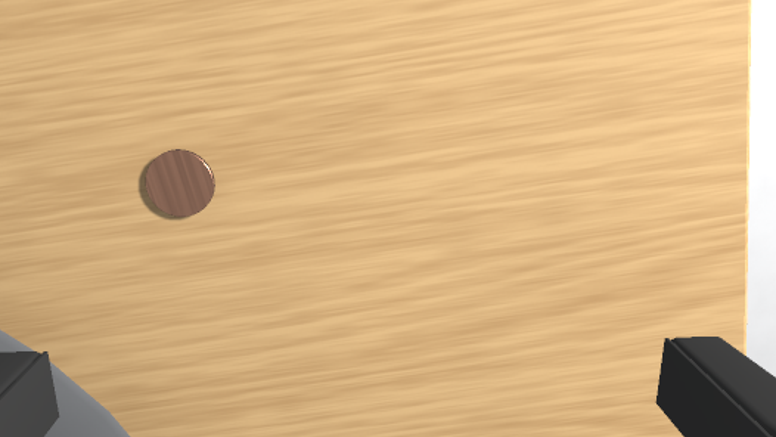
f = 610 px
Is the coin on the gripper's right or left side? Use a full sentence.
From the hand's current position, the coin is to the left.

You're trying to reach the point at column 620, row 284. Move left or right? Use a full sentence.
From the hand's current position, the point at column 620, row 284 is to the right.

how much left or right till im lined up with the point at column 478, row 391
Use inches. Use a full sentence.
Centering the tool tip on the point at column 478, row 391 calls for a sideways translation of 1.6 inches right.

